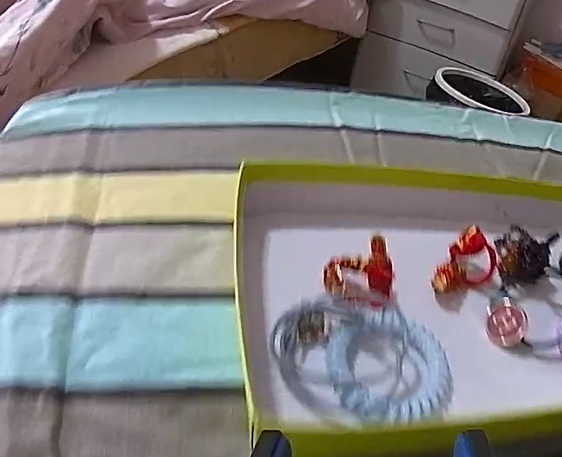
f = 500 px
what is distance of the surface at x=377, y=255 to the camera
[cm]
The surface at x=377, y=255 sits about 24.3 cm away.
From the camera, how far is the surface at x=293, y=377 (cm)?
I'd say 19.7 cm.
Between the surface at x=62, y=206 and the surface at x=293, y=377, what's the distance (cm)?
~16.7 cm
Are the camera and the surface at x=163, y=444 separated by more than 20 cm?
no
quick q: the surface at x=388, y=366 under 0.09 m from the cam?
no
